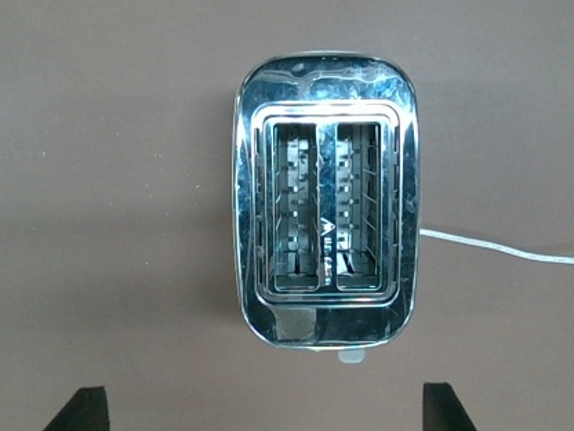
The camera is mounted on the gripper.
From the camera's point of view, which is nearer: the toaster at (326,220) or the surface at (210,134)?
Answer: toaster at (326,220)
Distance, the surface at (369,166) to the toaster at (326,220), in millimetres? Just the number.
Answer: 58
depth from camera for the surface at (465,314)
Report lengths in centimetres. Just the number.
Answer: 63.0
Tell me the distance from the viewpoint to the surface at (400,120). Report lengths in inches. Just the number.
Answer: 16.9
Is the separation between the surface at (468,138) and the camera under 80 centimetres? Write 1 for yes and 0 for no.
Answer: 1
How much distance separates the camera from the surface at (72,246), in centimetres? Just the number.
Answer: 63.2
